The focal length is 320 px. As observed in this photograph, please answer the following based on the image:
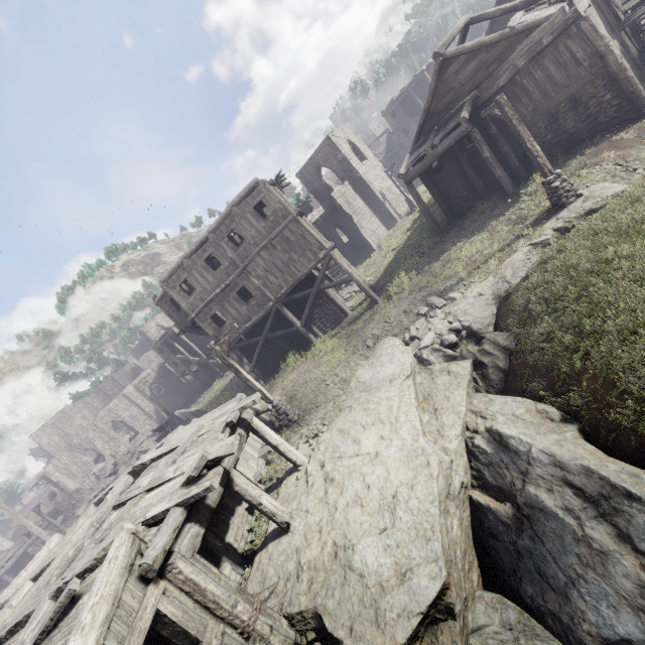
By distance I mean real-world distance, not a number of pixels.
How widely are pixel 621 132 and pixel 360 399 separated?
1622 centimetres

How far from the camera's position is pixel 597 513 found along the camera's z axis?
17.4 ft

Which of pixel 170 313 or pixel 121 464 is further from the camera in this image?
pixel 121 464

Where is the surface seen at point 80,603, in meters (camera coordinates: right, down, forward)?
(-3.81, 4.42, 5.07)

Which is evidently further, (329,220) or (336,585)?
(329,220)

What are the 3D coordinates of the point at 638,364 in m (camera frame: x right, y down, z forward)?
(5.97, 0.79, 6.09)

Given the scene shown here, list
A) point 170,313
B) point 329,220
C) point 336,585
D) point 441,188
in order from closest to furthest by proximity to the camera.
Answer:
1. point 336,585
2. point 441,188
3. point 170,313
4. point 329,220

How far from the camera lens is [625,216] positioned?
27.5ft

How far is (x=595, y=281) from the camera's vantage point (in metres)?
7.65

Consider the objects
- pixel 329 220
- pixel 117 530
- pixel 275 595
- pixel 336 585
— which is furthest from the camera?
pixel 329 220

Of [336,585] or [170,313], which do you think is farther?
[170,313]

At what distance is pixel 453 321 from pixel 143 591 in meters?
11.6

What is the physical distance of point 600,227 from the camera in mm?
8930

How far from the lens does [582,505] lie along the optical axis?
18.1ft

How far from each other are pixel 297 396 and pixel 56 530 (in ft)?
140

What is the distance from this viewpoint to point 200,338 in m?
44.0

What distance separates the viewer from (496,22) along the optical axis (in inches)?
968

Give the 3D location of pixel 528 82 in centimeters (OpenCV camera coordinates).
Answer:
(994, -1159, 1555)

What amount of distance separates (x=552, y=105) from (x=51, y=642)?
24119 mm

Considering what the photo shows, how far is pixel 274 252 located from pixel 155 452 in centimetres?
1331

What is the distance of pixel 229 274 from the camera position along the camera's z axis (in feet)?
65.9

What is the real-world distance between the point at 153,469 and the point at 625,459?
10220mm

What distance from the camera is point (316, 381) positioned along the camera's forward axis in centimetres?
1577
